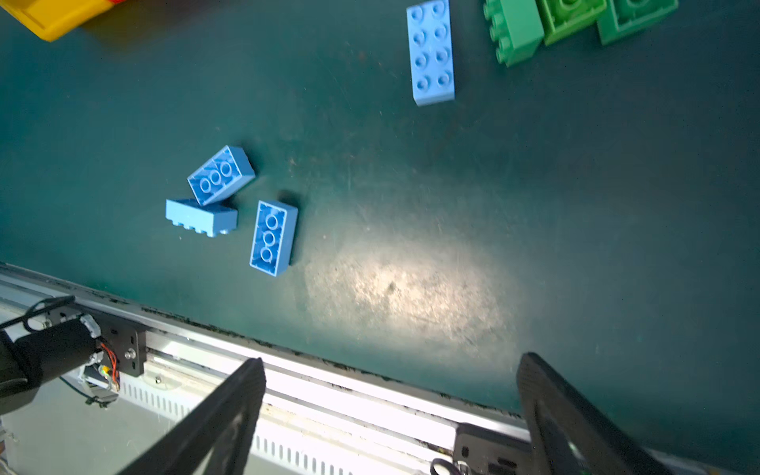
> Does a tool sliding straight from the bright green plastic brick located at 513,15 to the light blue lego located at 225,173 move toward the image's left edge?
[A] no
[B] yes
[B] yes
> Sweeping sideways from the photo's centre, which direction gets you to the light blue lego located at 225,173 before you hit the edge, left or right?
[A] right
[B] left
[B] left
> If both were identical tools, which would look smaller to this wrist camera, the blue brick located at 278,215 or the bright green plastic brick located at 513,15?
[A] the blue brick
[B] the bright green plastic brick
[A] the blue brick
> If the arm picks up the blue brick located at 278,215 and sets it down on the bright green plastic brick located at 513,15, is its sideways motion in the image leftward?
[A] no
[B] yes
[A] no
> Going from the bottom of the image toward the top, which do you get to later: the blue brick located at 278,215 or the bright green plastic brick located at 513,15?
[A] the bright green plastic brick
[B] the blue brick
[A] the bright green plastic brick
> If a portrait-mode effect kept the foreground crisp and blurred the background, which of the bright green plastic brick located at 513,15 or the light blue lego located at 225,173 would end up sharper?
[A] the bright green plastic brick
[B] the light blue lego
[A] the bright green plastic brick
